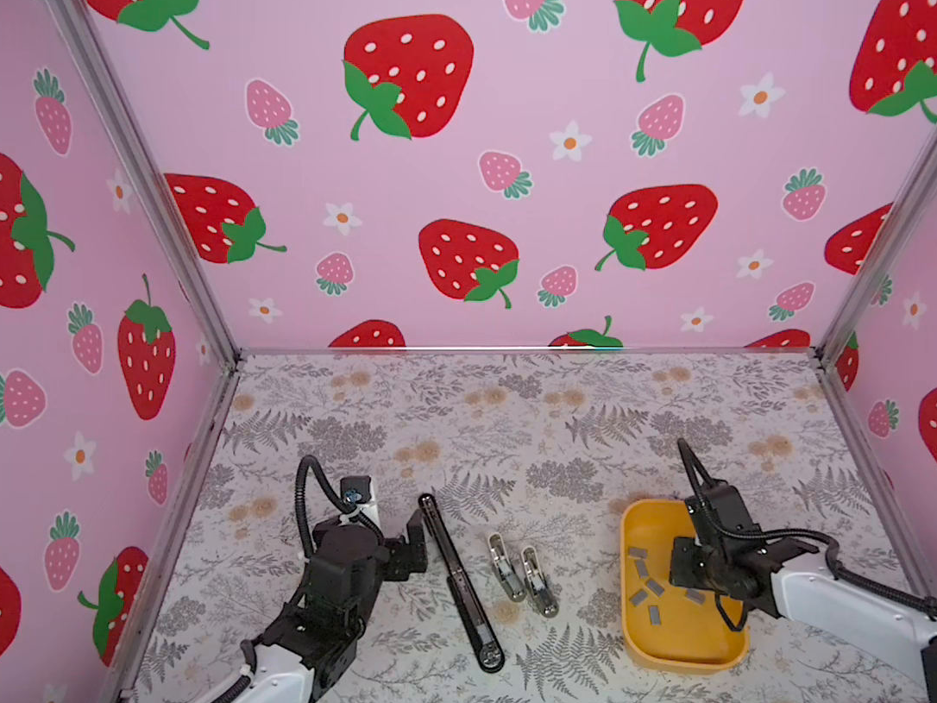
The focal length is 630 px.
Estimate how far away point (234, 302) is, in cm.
117.8
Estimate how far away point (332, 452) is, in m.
1.092
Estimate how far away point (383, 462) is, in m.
1.078
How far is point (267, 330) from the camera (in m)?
1.233
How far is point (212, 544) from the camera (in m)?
0.980
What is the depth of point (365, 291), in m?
1.172
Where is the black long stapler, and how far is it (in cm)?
(490, 657), 85.1 cm
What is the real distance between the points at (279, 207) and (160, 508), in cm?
53.4
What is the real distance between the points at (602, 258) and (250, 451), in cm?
70.3
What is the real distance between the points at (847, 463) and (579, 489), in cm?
47.2
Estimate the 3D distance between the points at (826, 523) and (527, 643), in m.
0.519
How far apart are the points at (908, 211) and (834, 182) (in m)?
0.129
